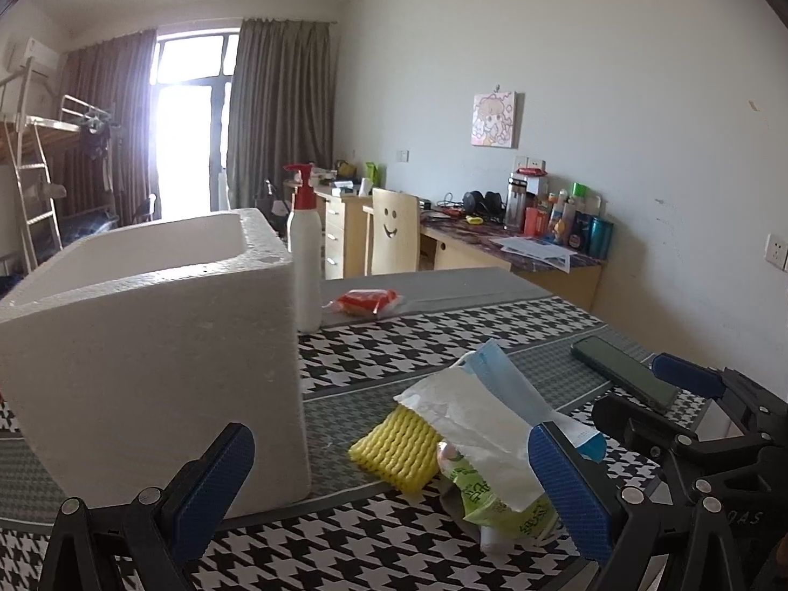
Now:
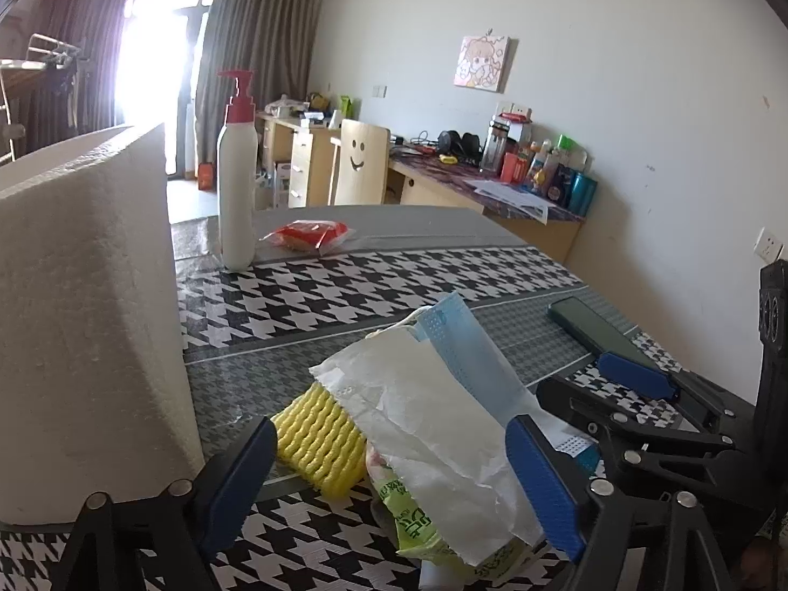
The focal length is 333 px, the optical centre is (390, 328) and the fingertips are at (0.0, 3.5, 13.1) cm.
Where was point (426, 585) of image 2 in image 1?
[485, 545]
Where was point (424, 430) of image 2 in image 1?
[479, 427]
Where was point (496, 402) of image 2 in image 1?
[527, 415]
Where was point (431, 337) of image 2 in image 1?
[477, 373]
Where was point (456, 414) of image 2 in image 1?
[499, 418]
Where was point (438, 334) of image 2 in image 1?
[481, 370]
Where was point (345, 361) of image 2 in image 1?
[420, 390]
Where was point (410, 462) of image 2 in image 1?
[471, 447]
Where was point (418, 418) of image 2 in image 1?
[474, 420]
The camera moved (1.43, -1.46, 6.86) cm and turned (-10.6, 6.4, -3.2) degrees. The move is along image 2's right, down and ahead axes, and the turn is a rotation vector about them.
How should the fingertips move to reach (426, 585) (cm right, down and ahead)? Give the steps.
Match in image 1: (485, 545)
Lens distortion: too large to triangulate
Depth ≈ 11.1 cm
Right of the camera ≈ 1.5 cm
Down from the camera ≈ 11.0 cm
Offset = (right, down, depth) - fingertips = (1.5, 11.0, 11.1) - (0.0, 3.5, 13.1) = (1.5, 7.5, -2.0) cm
Between the fingers? no
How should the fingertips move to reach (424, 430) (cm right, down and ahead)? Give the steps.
Match in image 1: (479, 427)
Lens distortion: small
Corrected for the turn = (479, 427) rotated by (10.6, -6.4, 3.2) degrees = (434, 365)
Shift in y = 365 - 430 = -65 px
Pixels from centre = 365 - 328 = 37 px
Depth = (focal length · move down - pixels from centre · move ahead) / shift = (333 · (-1.46) - 37 · 6.86) / (-65) = (-486.18 - 253.82) / (-65) = -740 / (-65) = 11.4 cm
Right of the camera = (x - centre x) · depth / focal length = (424 - 390) · 11.4 / 333 = 1.2 cm
Down from the camera = (y - centre y) · depth / focal length = (430 - 328) · 11.4 / 333 = 3.5 cm
Offset = (right, down, depth) - fingertips = (1.2, 3.5, 11.4) - (0.0, 3.5, 13.1) = (1.2, 0.0, -1.7) cm
Between the fingers? yes
